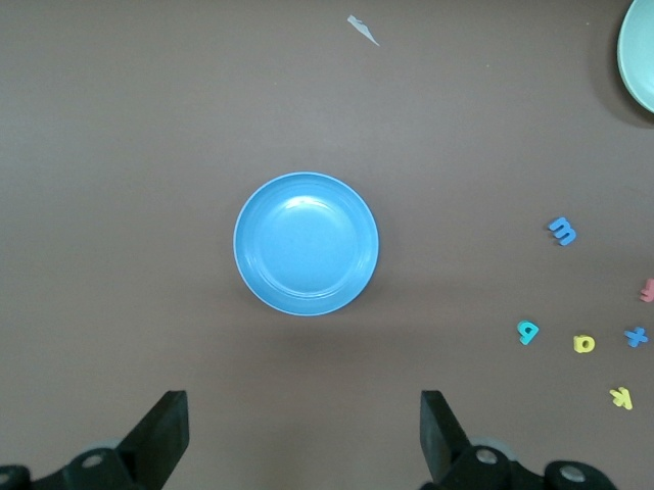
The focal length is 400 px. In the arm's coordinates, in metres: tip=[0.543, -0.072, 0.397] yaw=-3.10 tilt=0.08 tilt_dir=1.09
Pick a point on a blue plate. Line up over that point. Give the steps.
Blue plate: at (305, 232)
Going straight down, the gripper lands at: (334, 249)
Gap right in the image ≈ -0.041 m
Gap up in the image ≈ 0.025 m
Image right, in the arm's axes = (cos(yaw), sin(yaw)) = (cos(-3.10), sin(-3.10)) = (-0.999, -0.042)
Image up, in the arm's axes = (-sin(yaw), cos(yaw)) = (0.042, -0.999)
Move = gap right * image right + gap up * image up = -0.041 * (-0.999, -0.042) + 0.025 * (0.042, -0.999) = (0.042, -0.023) m
New position = tip + move = (0.543, -0.072) + (0.042, -0.023) = (0.585, -0.095) m
Distance to move = sqrt(0.042^2 + (-0.023)^2) = 0.048 m
Lined up before the move (within 0.02 m)? 0.048 >= 0.02, so no
